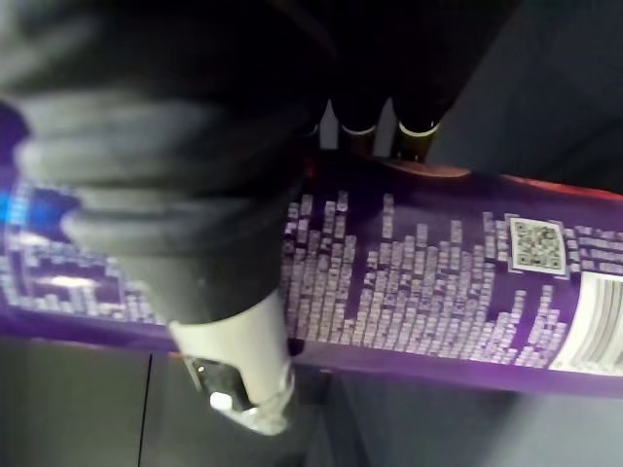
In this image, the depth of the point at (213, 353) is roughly 6.6 cm.
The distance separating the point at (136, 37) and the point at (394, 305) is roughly 6.9 cm.
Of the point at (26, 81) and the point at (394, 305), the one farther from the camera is the point at (394, 305).
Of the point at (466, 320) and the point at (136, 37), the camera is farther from the point at (466, 320).
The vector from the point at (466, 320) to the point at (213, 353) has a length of 6.1 cm.
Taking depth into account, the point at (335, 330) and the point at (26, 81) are 7.5 cm apart.
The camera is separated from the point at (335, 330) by 7.8 cm.
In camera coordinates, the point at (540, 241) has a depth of 7.5 cm.
